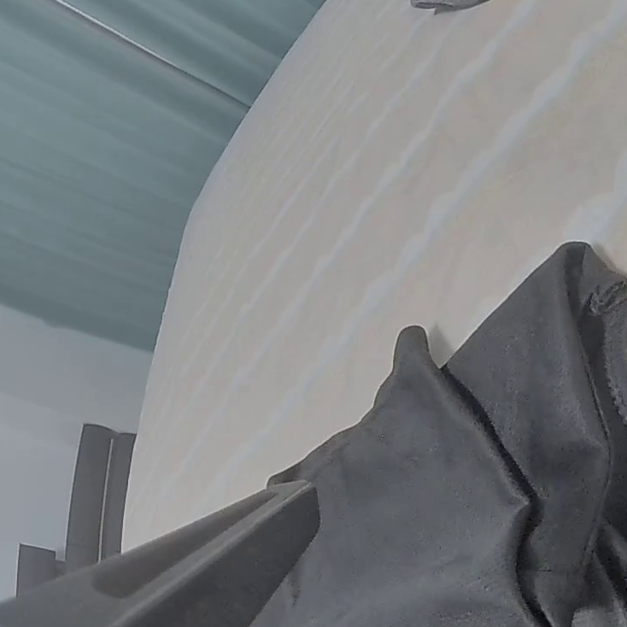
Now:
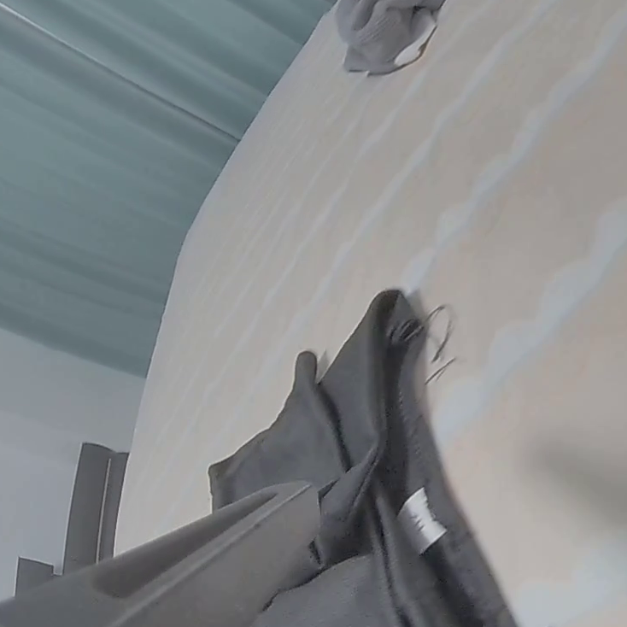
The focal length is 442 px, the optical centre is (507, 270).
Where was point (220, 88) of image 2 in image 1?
[232, 54]
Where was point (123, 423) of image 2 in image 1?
[129, 404]
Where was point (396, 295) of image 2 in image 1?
[582, 251]
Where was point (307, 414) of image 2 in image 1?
[428, 409]
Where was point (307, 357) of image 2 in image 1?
[415, 333]
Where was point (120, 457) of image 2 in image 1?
[124, 439]
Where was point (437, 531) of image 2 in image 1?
out of view
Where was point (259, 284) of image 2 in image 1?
[306, 252]
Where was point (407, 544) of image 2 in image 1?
out of view
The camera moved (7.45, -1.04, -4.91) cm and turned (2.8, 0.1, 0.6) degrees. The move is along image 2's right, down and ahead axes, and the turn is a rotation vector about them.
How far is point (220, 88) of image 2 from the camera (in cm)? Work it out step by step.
Match in image 1: (232, 54)
Lens distortion: too large to triangulate
Depth by eye ≈ 132.8 cm
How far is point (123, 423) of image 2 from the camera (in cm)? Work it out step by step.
Match in image 1: (129, 404)
Lens distortion: too large to triangulate
Depth by eye ≈ 179.8 cm
